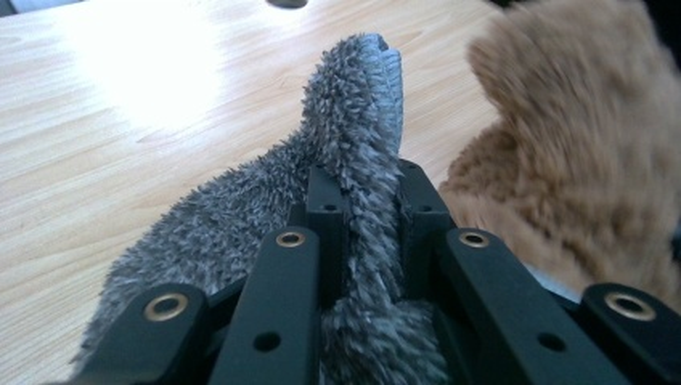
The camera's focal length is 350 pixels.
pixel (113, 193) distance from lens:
231 millimeters
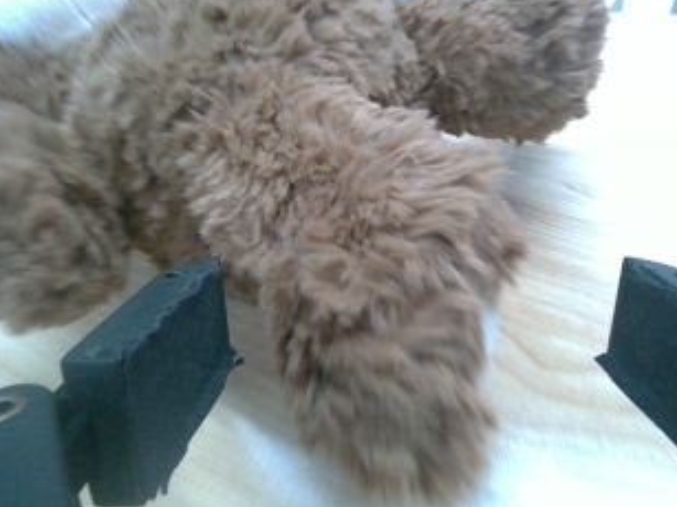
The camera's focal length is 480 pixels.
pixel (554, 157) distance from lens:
259 millimeters
